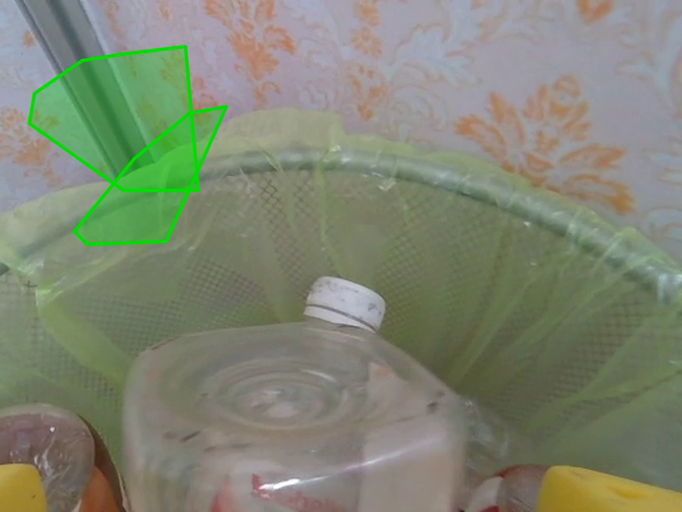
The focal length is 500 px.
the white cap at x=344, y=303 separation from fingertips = 0.107m.
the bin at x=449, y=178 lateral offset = Right: 0.050m.
